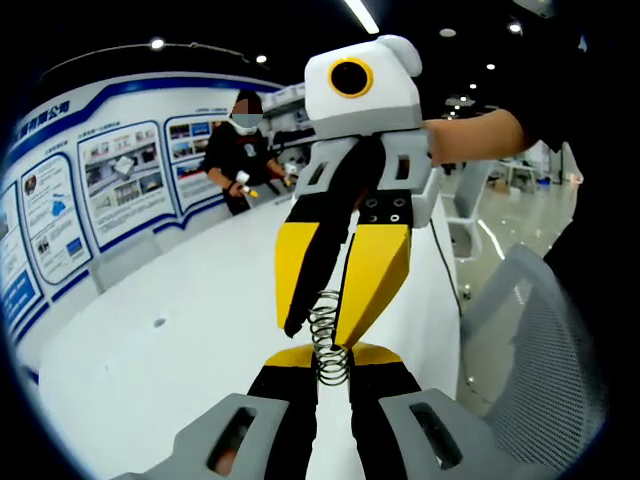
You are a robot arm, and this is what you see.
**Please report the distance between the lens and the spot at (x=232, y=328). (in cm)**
36 centimetres.

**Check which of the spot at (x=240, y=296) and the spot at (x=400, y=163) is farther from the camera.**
The spot at (x=240, y=296).

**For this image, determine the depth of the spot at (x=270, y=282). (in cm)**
50 centimetres.

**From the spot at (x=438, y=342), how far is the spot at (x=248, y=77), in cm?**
364 centimetres.

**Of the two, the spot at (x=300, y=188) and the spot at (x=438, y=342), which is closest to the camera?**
The spot at (x=300, y=188).

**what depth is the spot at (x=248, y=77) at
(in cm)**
231 centimetres.

